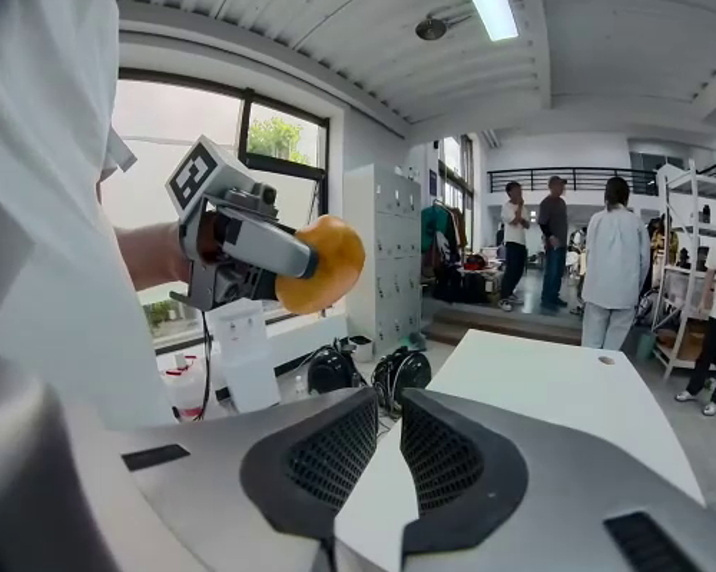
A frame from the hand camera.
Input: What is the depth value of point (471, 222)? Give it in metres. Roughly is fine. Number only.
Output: 4.92
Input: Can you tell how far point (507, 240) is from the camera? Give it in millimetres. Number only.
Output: 2413
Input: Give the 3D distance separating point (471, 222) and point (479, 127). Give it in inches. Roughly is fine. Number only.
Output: 124
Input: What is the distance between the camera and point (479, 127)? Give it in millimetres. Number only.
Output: 2124
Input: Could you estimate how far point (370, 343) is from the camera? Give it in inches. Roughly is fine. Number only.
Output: 84
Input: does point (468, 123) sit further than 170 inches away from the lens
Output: No
